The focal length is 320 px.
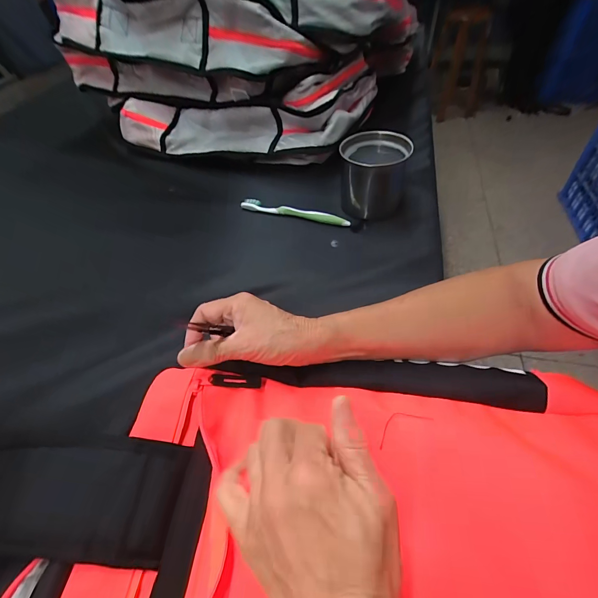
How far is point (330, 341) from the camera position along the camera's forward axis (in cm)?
29.3

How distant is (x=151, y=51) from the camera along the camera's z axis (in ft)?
1.889

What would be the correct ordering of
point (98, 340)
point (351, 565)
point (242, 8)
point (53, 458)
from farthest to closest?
point (242, 8) → point (98, 340) → point (53, 458) → point (351, 565)

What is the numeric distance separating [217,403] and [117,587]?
0.140m

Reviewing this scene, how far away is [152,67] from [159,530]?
74.5 centimetres

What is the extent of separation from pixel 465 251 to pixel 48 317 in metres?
1.745

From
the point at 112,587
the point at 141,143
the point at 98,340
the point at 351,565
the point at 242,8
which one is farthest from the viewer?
the point at 141,143

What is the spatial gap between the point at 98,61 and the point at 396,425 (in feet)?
2.817

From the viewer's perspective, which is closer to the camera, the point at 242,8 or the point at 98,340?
the point at 98,340

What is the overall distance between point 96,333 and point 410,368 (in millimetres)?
383

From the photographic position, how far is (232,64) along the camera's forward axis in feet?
1.724

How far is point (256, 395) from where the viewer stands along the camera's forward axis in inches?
12.03

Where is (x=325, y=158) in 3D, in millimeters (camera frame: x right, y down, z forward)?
(49, -255, 578)

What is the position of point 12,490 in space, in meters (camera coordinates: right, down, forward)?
(-0.222, 0.148, 0.245)

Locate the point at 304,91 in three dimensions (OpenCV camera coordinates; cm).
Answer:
(1.0, -38.3, 58.6)

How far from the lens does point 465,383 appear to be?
0.298 meters

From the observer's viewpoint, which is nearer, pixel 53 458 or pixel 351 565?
pixel 351 565

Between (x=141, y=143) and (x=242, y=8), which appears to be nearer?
(x=242, y=8)

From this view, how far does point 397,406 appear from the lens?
28.1 cm

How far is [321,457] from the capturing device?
184 millimetres

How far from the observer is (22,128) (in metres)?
0.756

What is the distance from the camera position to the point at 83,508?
23.4 centimetres

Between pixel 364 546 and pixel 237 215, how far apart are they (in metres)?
0.483
